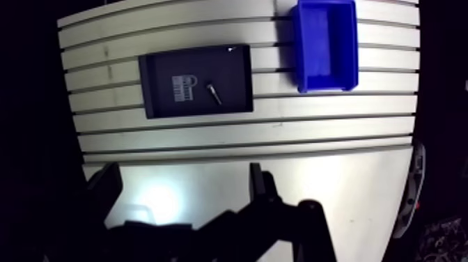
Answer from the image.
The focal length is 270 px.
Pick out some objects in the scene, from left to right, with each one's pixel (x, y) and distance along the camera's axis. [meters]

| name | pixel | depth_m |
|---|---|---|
| black tray | [214, 79] | 0.499 |
| blue plastic bin | [326, 44] | 0.470 |

